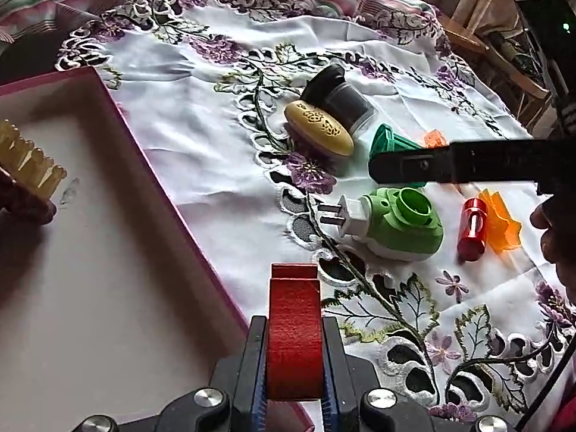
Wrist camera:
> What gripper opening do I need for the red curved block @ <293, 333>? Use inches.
~0.6 in
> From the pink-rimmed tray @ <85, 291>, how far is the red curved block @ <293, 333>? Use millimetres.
~122 mm
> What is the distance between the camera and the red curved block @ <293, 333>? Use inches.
~4.0 in
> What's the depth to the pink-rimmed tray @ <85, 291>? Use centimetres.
~16.4 cm
